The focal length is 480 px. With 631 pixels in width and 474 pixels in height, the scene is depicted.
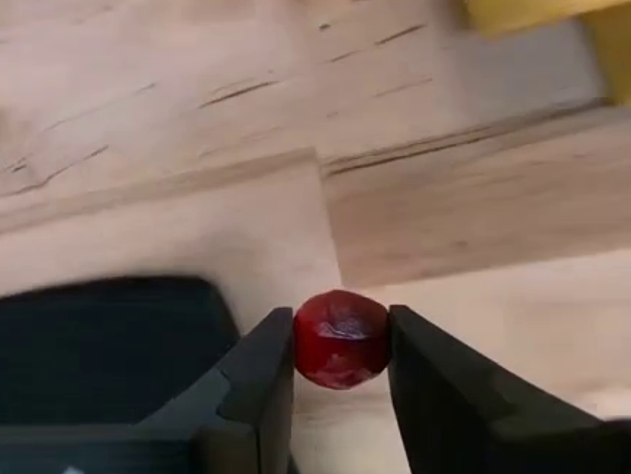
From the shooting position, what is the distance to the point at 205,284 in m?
0.141

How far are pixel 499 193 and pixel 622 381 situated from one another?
0.078m

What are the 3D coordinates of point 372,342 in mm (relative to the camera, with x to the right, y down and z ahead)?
(12, 22, 99)

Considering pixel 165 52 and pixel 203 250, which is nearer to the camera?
pixel 165 52

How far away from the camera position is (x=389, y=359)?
3.92 inches

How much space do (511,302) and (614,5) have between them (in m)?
0.080

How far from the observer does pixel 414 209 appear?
0.429 ft

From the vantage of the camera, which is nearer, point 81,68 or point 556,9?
point 556,9

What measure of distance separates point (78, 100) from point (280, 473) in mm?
103

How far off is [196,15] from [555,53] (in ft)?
0.279

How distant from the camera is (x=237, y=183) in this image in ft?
0.426

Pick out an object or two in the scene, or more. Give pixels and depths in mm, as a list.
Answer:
- table (115, 155): 128 mm
- black cloth (13, 364): 152 mm
- small red berry (339, 337): 98 mm

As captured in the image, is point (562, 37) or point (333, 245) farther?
point (333, 245)

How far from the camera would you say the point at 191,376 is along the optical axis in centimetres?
14.4

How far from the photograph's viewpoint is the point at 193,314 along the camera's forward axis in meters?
0.135

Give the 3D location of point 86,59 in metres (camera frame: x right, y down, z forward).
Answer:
(-0.057, -0.044, 0.118)

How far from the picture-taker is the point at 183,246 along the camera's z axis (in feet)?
0.454

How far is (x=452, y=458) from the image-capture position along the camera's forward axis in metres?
0.070
